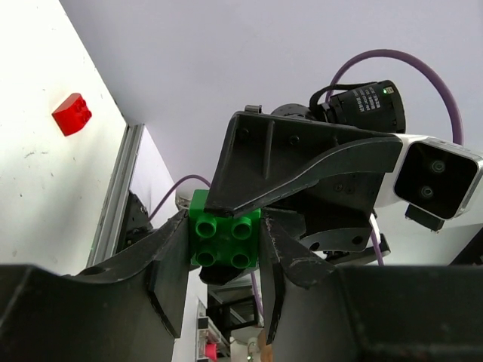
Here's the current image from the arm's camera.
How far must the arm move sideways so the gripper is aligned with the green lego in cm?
Left 0.1 cm
